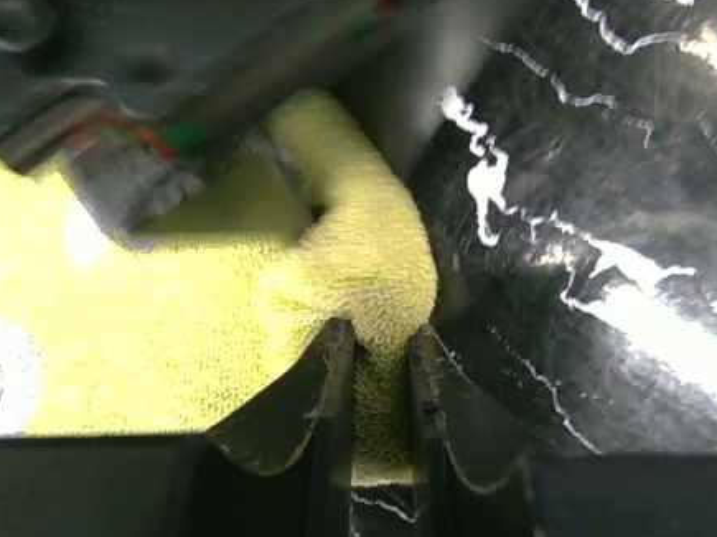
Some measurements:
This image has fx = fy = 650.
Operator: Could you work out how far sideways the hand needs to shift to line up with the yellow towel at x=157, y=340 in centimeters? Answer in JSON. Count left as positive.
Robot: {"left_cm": 6.1}
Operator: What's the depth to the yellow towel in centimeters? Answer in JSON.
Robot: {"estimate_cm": 17.0}
